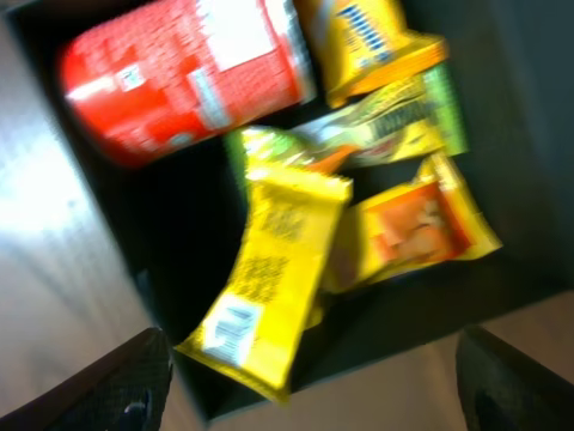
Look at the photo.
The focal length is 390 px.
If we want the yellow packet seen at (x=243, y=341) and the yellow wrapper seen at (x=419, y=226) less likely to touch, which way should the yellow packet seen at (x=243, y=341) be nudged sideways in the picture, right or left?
left
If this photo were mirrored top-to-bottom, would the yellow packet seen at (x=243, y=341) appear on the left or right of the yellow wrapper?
left
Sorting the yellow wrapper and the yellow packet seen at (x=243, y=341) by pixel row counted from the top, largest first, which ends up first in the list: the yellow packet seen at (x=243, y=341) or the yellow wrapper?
the yellow packet
